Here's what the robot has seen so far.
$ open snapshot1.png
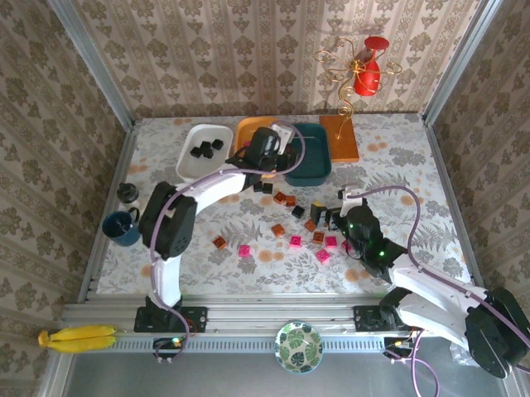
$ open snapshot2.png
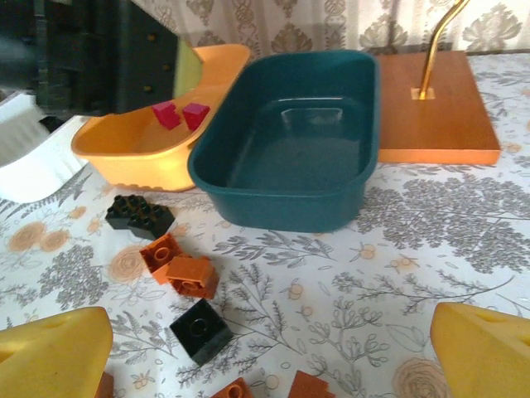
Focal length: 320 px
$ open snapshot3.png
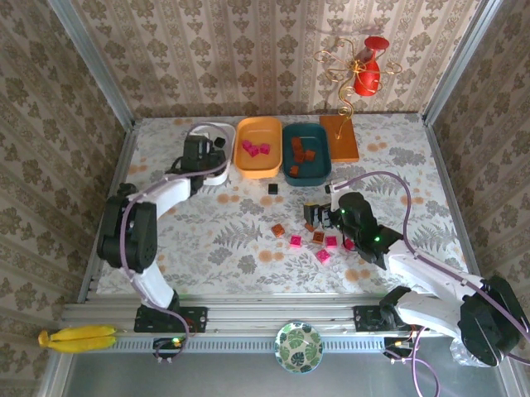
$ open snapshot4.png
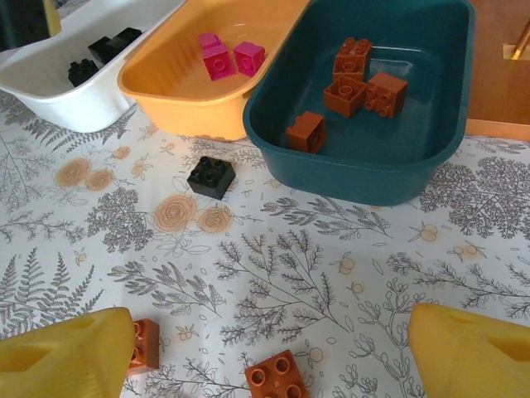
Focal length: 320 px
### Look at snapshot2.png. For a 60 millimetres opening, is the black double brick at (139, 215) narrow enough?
Yes

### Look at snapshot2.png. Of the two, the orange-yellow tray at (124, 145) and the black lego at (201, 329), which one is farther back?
The orange-yellow tray

